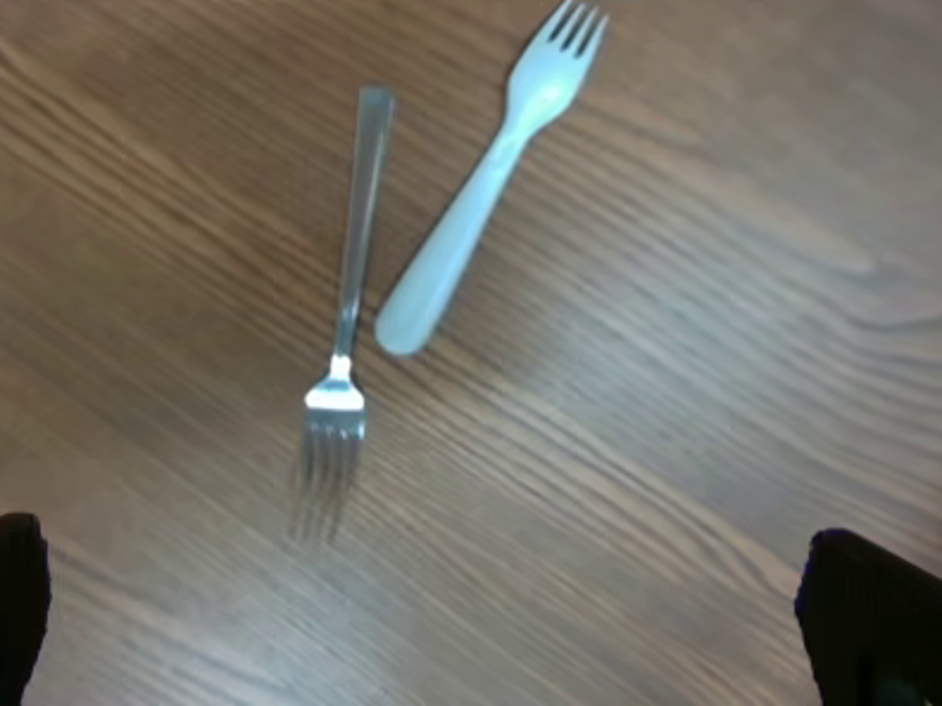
how far the metal utensil handle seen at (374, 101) from gripper fingers
Reply in plain English.
=> The metal utensil handle is 24.3cm away.
Align with the metal fork seen at (334, 400): left or right? Reply in plain English.
=> Left, I think.
What's the approach-axis offset to the metal fork seen at (334, 400) from the fingertips? Reply in plain English.
=> Around 19.4cm to go.
